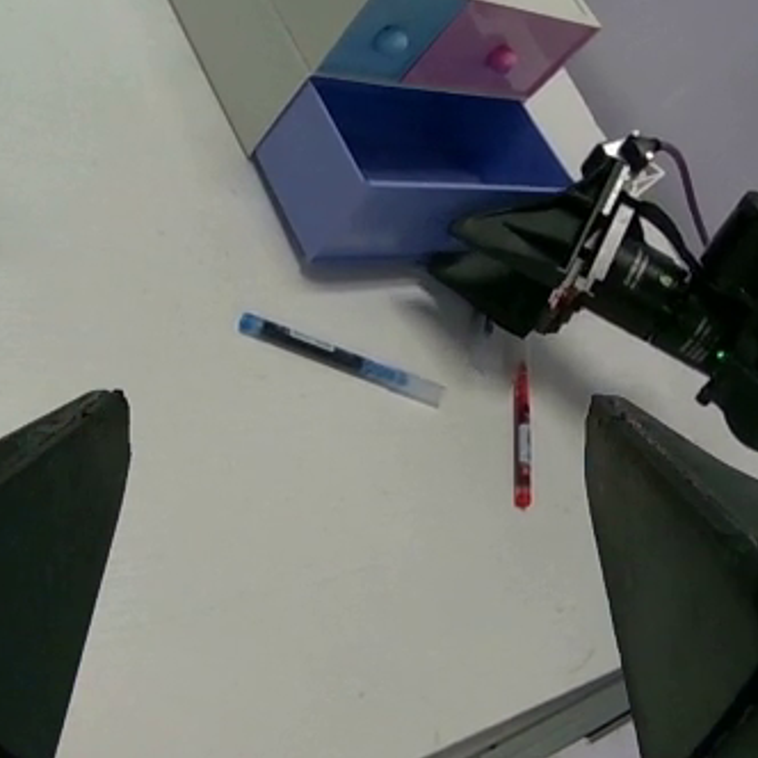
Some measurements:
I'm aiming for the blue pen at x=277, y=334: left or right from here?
Left.
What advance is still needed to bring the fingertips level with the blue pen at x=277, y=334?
Roughly 0.237 m.
